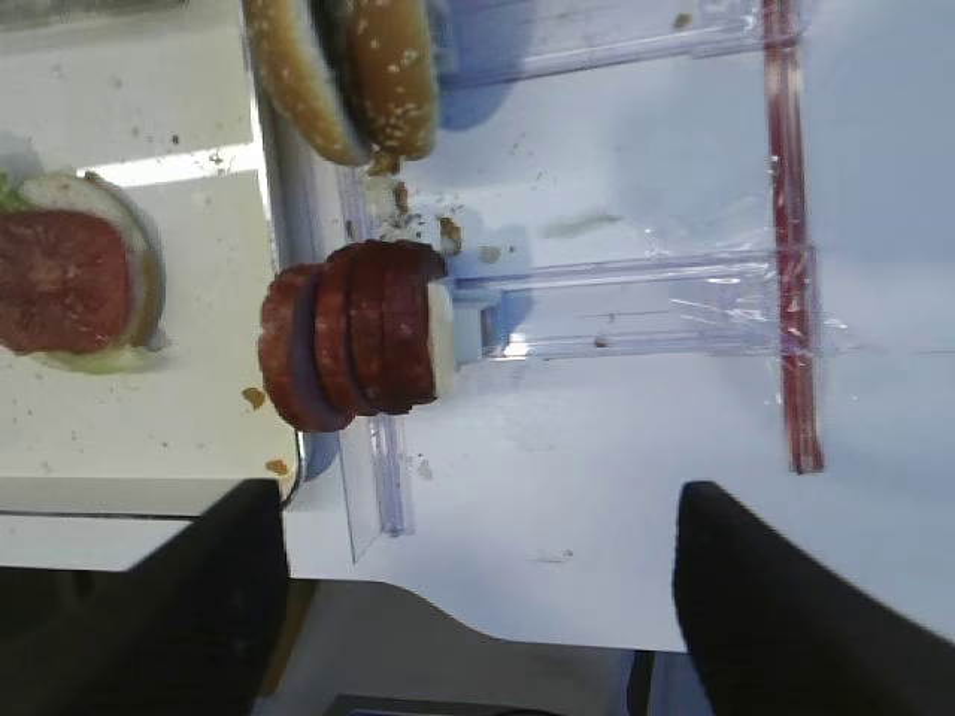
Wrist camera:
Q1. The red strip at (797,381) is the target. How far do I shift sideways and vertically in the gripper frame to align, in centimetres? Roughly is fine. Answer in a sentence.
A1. Aligning the claw with the red strip at (797,381) in the gripper's own frame takes 12 centimetres right and 4 centimetres down.

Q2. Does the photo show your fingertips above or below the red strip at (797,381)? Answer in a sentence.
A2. The fingertips appear below the red strip at (797,381) in the photo.

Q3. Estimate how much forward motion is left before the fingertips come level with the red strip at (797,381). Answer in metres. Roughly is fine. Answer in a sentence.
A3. The red strip at (797,381) lies ahead of the gripper tips, along the gripper axis, by 0.14 metres.

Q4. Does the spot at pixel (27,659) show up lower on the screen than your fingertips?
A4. Yes.

